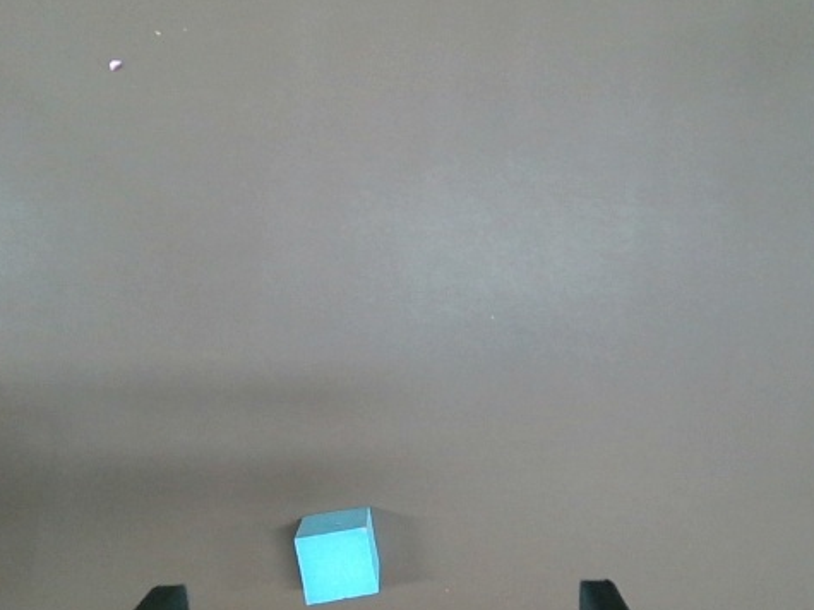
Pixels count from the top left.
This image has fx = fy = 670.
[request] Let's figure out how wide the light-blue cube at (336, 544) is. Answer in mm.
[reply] 64mm
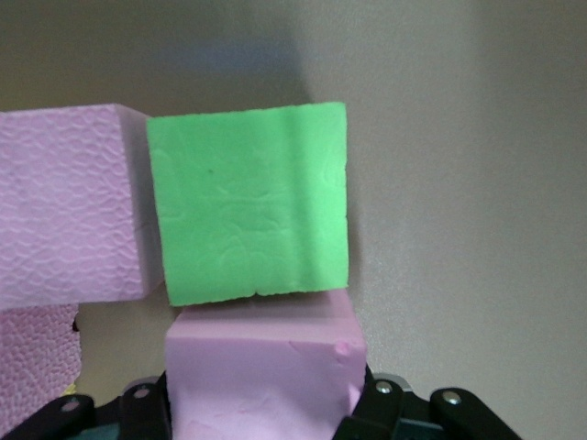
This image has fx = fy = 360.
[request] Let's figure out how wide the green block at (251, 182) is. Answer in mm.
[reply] 58mm
